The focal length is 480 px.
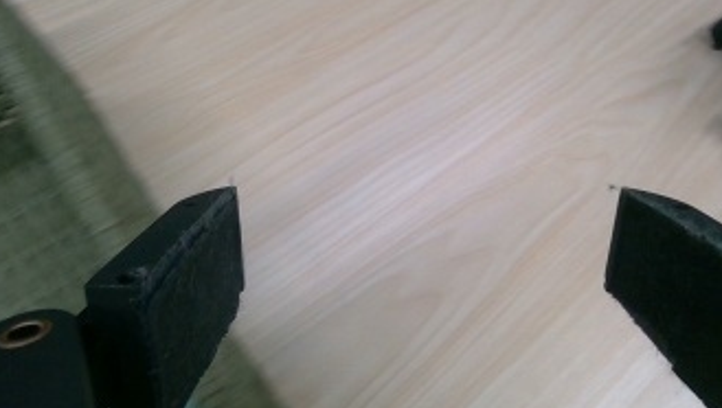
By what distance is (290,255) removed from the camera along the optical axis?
0.26 meters

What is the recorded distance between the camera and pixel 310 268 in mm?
257

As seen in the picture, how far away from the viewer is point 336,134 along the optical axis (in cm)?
29.5

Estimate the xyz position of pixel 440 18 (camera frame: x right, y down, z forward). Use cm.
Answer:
(5.9, -13.7, 34.4)

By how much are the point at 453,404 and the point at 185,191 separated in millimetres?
183

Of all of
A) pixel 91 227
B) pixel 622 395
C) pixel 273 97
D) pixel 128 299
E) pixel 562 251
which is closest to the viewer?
pixel 128 299

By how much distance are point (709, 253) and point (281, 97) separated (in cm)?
27.2

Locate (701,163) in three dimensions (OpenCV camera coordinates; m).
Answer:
(0.217, -0.026, 0.290)

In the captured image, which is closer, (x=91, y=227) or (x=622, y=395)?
(x=91, y=227)

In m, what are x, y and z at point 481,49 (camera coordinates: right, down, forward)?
(0.086, -0.110, 0.332)

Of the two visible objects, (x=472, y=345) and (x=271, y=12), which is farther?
(x=271, y=12)

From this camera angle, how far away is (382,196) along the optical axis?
0.908 ft

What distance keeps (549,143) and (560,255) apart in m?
0.08

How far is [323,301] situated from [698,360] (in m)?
0.19

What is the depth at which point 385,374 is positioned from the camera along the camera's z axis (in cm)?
23.4

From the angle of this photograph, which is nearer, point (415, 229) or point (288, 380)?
point (288, 380)

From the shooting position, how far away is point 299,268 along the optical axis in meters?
0.26

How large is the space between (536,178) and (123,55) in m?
0.28

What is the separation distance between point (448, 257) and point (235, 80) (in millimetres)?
179

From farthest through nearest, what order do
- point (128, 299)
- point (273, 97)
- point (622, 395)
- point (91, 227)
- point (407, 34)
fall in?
point (407, 34) > point (273, 97) > point (622, 395) > point (91, 227) > point (128, 299)

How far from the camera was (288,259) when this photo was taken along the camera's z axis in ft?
0.85

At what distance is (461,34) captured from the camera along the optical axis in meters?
0.34

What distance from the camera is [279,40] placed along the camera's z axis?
331 millimetres
